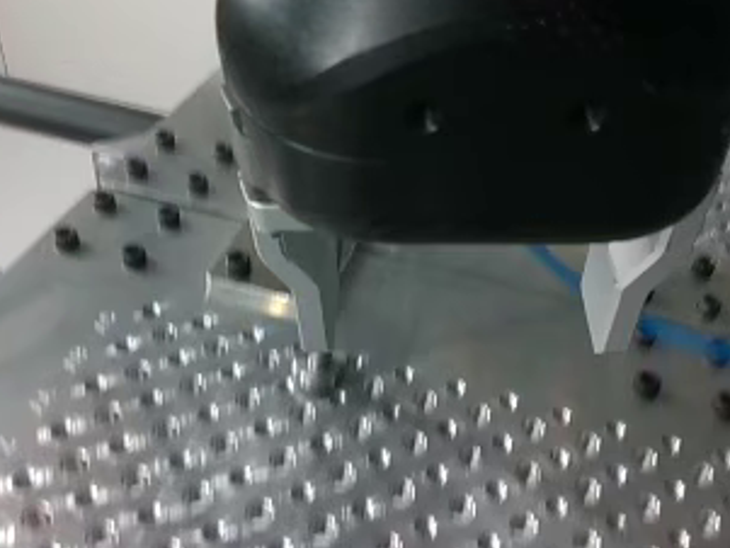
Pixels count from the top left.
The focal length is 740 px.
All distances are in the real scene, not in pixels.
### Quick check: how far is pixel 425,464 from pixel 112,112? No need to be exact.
The distance of pixel 425,464 from pixel 112,112 is about 32 cm.

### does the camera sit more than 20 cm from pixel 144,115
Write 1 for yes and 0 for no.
1

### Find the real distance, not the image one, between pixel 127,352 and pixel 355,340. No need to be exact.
Straight-line distance, pixel 127,352 to pixel 355,340: 8 cm.

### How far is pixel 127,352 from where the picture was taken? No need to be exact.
From the viewpoint of this photo, pixel 127,352 is 27 cm away.

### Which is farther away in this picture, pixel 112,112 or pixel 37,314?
Between pixel 112,112 and pixel 37,314, the object deeper in the scene is pixel 112,112.

